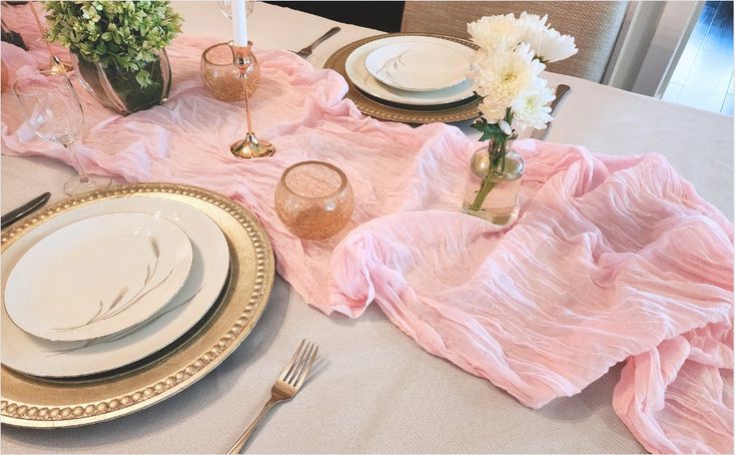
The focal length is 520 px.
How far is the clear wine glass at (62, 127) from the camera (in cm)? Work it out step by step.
Opposite edges: (35, 72), (90, 192)
Physical span ≈ 18.4 cm
Span in pixels = sqrt((90 - 35)^2 + (192 - 72)^2) = 132 px
Distance = focal length * physical span / span in pixels = 520 * 18.4 / 132 = 72.5 cm
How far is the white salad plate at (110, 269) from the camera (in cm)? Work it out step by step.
Opposite edges: (7, 312), (191, 241)
Physical span ≈ 22.1 cm
Span in pixels = sqrt((191 - 7)^2 + (312 - 241)^2) = 197 px
Distance = focal length * physical span / span in pixels = 520 * 22.1 / 197 = 58.3 cm
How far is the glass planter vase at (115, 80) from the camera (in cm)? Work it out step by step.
Opposite edges: (80, 79), (172, 77)
Physical span ≈ 15.4 cm
Span in pixels = sqrt((172 - 80)^2 + (79 - 77)^2) = 92 px
Distance = focal length * physical span / span in pixels = 520 * 15.4 / 92 = 87.0 cm
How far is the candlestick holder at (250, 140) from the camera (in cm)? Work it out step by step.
Opposite edges: (232, 46), (259, 158)
Physical span ≈ 18.2 cm
Span in pixels = sqrt((259 - 232)^2 + (158 - 46)^2) = 115 px
Distance = focal length * physical span / span in pixels = 520 * 18.2 / 115 = 82.3 cm
